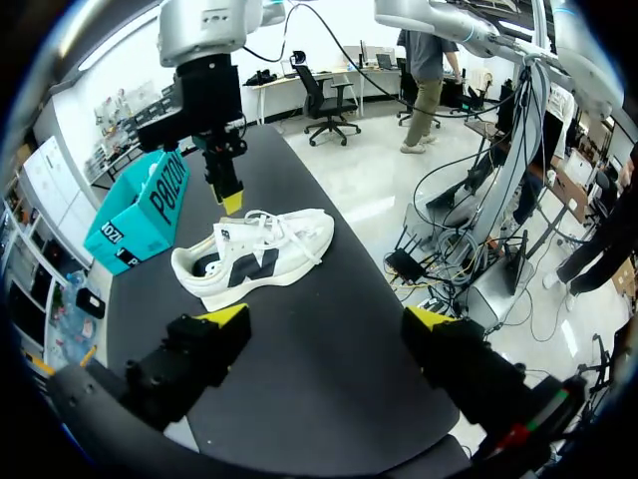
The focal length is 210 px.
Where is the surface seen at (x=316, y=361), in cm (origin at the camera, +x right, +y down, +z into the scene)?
(-0.9, 18.3, 26.5)

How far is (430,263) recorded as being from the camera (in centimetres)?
99.9

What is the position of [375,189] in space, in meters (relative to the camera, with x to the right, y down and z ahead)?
(0.426, -0.373, 1.644)

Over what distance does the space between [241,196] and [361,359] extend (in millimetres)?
278

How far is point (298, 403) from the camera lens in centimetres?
22.4

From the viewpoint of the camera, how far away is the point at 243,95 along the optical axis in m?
2.403

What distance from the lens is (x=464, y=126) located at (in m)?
2.533

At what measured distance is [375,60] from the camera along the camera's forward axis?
2.389 m

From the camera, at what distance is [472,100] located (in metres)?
2.700

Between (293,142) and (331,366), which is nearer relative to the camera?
(331,366)

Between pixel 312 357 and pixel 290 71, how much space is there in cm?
320.9

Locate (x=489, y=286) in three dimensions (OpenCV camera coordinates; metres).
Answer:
(0.733, 0.227, 0.685)

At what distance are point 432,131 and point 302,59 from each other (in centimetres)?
191.0

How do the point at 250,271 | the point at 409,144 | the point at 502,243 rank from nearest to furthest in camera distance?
1. the point at 250,271
2. the point at 502,243
3. the point at 409,144

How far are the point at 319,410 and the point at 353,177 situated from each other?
1741mm

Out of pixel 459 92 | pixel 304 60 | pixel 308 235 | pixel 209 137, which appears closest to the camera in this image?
pixel 209 137

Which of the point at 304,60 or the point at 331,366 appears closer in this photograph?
the point at 331,366

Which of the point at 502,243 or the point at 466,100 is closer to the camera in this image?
the point at 502,243

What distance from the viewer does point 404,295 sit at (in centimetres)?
94.2

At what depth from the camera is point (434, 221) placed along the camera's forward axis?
954 millimetres

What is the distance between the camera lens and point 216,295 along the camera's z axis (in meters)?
0.316

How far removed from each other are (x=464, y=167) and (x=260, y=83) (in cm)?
259.8

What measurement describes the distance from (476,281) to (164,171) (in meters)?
1.225
